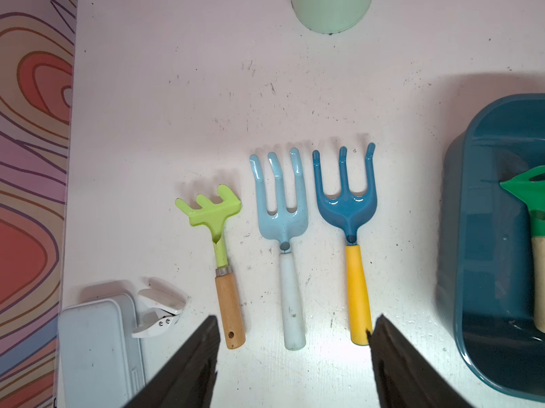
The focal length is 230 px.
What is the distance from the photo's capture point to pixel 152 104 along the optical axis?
0.341m

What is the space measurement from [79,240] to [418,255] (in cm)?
45.5

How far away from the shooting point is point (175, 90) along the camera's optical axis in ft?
1.096

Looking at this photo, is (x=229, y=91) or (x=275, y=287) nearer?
(x=275, y=287)

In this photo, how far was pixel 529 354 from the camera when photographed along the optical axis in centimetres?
21.2

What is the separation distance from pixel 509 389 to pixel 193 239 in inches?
13.70

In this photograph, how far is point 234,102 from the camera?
12.35 inches

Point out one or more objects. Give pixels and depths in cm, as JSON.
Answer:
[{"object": "lime rake", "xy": [214, 211], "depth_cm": 29.7}, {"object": "hand rake", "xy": [539, 219], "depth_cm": 21.5}, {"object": "light blue fork", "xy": [280, 200], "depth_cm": 28.8}, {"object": "dark teal storage box", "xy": [462, 247], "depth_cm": 18.6}]

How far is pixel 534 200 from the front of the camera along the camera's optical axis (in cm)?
22.1

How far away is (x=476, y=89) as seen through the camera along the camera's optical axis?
9.75 inches

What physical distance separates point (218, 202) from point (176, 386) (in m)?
0.253

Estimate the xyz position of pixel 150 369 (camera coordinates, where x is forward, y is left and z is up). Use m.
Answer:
(0.318, 0.158, -0.203)

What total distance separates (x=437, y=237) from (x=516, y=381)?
13.1 centimetres

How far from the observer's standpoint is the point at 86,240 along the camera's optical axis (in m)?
0.351

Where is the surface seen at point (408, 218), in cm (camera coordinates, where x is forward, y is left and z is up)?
(25.7, -16.3, -1.7)

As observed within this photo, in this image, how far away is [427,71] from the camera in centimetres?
26.1

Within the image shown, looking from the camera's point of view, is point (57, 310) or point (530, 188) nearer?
point (530, 188)

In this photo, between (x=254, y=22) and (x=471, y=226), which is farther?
(x=254, y=22)
